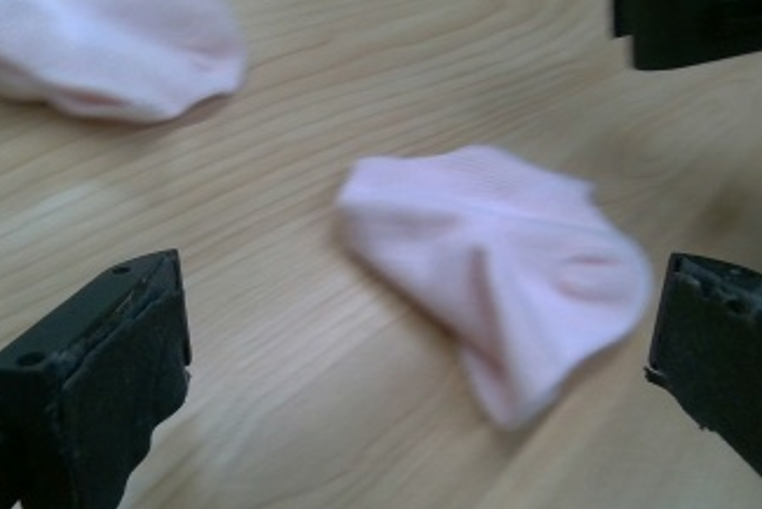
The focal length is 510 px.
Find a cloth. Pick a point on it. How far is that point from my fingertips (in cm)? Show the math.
Where the fingertips would meet: at (411, 299), depth ≈ 11.4 cm
Cloth: at (477, 228), depth ≈ 16.0 cm
Ahead = object depth - fingertip depth = 16.0 - 11.4 = 4.6 cm
Right of the fingertips ≈ 2.4 cm
Down from the fingertips ≈ -1.9 cm
Total distance = √(ahead² + right² + down²) = √(4.6² + 2.4² + (-1.9)²) = 5.5 cm
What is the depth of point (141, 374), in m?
0.076
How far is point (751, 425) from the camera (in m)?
0.074
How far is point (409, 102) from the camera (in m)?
0.213
